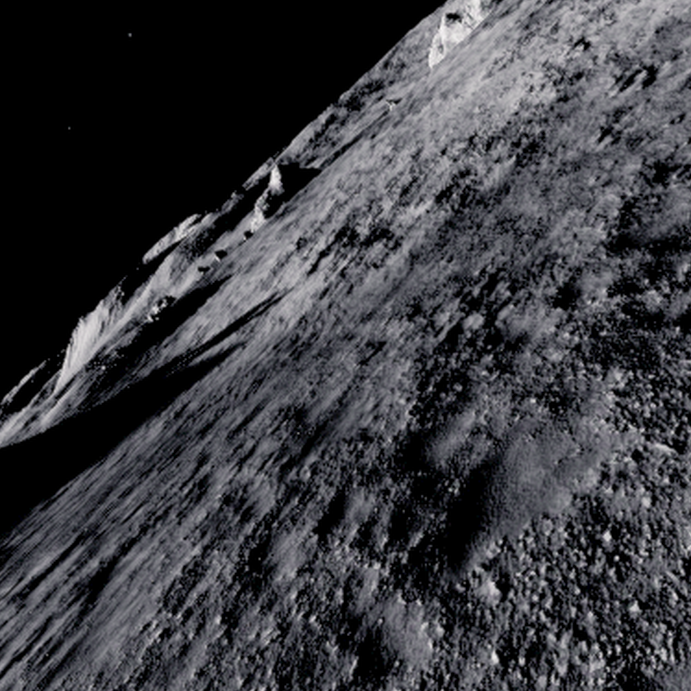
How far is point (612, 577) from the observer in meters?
3.57

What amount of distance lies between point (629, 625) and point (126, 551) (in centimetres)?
866

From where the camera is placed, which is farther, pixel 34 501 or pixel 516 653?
pixel 34 501

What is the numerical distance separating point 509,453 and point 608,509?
1.40 metres

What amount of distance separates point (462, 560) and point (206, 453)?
859 centimetres

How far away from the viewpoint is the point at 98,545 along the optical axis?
438 inches

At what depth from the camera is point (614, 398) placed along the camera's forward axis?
204 inches

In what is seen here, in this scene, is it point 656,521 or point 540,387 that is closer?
point 656,521

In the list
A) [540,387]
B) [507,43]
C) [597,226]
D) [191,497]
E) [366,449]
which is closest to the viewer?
[540,387]

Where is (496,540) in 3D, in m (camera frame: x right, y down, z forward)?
(1.17, 1.53, 4.51)

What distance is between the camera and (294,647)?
486 cm

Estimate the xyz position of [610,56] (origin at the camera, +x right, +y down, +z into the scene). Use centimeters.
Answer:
(834, -901, 1910)

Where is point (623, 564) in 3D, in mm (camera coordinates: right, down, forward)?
(1742, 1379, 3605)

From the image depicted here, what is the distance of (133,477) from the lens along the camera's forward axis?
14.5m

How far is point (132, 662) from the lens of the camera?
6.35 m

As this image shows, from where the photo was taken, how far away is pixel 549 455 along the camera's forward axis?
5.03m

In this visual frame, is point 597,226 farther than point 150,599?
Yes

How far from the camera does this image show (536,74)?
2584cm

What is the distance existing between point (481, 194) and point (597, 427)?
42.2 ft

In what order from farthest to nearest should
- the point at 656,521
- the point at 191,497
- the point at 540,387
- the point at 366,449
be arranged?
the point at 191,497 → the point at 366,449 → the point at 540,387 → the point at 656,521

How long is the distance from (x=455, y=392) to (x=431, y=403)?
351 millimetres

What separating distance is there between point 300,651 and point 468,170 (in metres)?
18.6

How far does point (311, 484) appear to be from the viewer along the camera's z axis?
7558 mm
